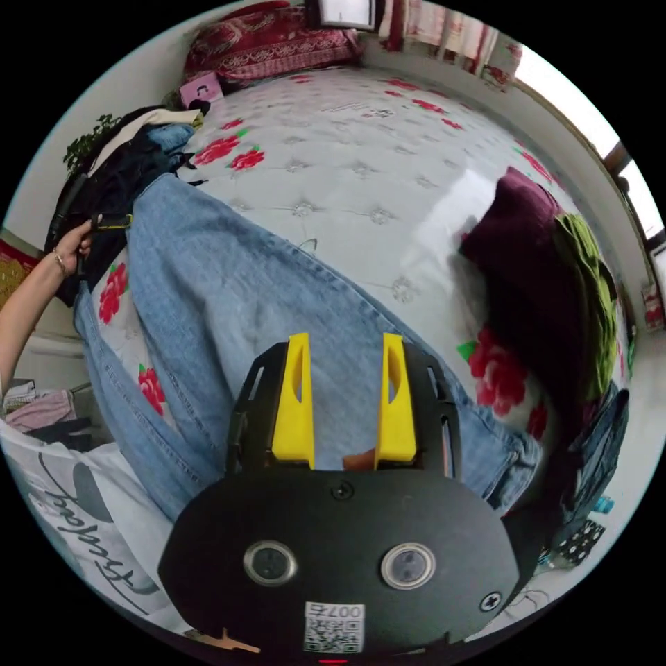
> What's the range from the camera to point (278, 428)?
Approx. 0.067 metres
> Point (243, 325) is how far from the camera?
Approx. 0.211 metres
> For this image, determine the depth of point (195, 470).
Approx. 0.179 metres
